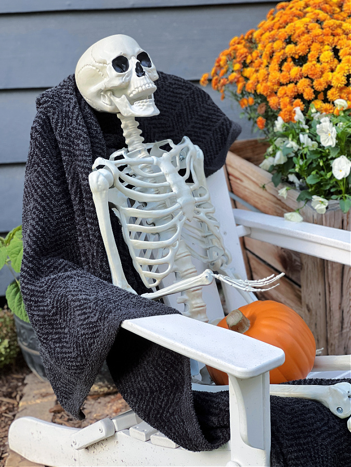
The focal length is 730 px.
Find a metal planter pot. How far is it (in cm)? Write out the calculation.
Pixel: (29, 347)
Edge pixels: (14, 314), (43, 380)
Apparent size = √((43 - 14)² + (380 - 314)²) = 72 px
Actual size ≈ 20.7 cm
Distance = focal length · actual size / apparent size = 730 · 20.7 / 72 = 209.9 cm
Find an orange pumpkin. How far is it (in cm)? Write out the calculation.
Pixel: (276, 335)
Edge pixels: (230, 314), (314, 360)
Apparent size = √((314 - 230)² + (360 - 314)²) = 96 px
Actual size ≈ 20.5 cm
Distance = focal length · actual size / apparent size = 730 · 20.5 / 96 = 155.9 cm
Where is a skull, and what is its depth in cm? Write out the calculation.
Pixel: (118, 78)
Edge pixels: (88, 49), (157, 114)
Apparent size = √((157 - 88)² + (114 - 49)²) = 95 px
Actual size ≈ 20.4 cm
Distance = focal length · actual size / apparent size = 730 · 20.4 / 95 = 156.8 cm
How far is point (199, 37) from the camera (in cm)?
234.2
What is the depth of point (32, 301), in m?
1.51
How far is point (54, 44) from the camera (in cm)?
226.5
